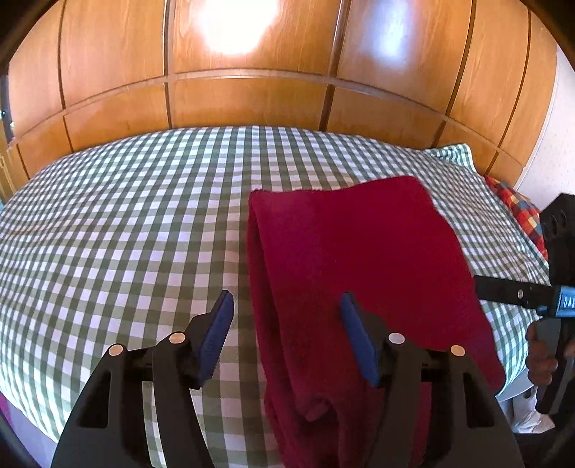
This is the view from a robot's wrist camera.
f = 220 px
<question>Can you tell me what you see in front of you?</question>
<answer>I see a dark red piece of fabric lying on a bed with a checked cover, with shiny wooden panels behind it and black gripper parts in the foreground.</answer>
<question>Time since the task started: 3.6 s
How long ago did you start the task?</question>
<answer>I started the task 3.6 seconds ago.</answer>
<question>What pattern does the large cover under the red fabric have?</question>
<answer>It has a green-and-white checked pattern.</answer>
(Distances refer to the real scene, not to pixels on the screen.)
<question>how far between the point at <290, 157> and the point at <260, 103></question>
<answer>20.8cm</answer>
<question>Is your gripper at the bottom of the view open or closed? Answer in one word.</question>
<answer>Open</answer>
